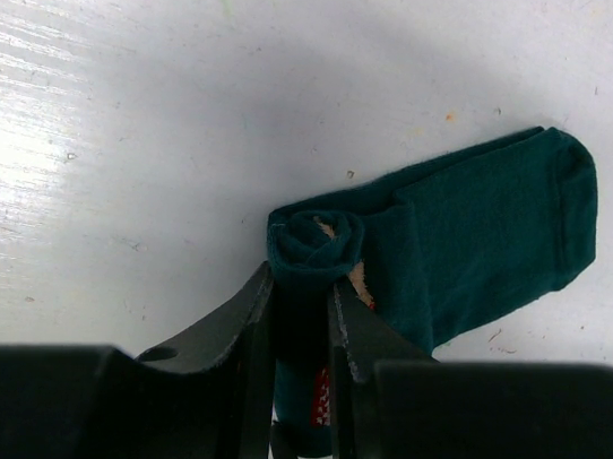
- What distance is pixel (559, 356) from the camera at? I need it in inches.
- Around 9.6 in.
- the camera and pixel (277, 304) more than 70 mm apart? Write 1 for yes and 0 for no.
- 1
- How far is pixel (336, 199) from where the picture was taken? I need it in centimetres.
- It's about 15.9 cm away.
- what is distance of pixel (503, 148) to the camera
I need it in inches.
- 6.7 in, roughly.
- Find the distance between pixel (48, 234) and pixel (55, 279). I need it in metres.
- Close to 0.016 m.
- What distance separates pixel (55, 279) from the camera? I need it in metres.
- Estimated at 0.142 m.
